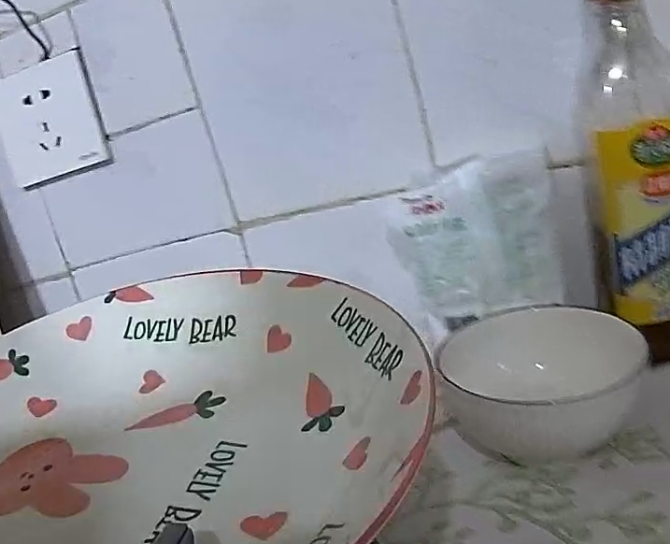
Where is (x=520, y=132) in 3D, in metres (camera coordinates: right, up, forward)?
(0.127, 0.098, 0.463)

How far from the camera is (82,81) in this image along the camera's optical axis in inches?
19.03

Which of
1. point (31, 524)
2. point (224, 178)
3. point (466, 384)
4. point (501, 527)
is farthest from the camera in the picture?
point (224, 178)

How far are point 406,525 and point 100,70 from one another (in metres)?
0.38

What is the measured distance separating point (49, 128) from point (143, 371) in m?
0.34

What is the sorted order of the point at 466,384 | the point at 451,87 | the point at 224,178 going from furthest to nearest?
1. the point at 224,178
2. the point at 451,87
3. the point at 466,384

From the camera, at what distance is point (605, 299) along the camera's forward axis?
464 mm

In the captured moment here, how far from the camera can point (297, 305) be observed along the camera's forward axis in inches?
8.86

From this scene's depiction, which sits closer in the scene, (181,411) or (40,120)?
(181,411)

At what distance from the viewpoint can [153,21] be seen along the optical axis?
470mm

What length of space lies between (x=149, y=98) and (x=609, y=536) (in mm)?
411

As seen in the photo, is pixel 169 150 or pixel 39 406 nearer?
pixel 39 406

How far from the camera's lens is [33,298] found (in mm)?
550

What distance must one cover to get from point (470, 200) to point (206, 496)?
12.68 inches

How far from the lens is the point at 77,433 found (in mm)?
216

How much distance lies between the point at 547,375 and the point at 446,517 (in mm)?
113

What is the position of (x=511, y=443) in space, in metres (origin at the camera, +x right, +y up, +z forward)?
(0.090, -0.083, 0.335)

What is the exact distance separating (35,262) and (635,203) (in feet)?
1.48

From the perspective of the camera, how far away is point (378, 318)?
0.20 meters

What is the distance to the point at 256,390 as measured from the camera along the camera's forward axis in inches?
8.37

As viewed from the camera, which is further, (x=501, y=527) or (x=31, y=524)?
(x=501, y=527)

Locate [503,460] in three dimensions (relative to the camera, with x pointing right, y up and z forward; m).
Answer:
(0.095, -0.102, 0.373)

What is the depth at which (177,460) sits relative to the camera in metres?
0.20
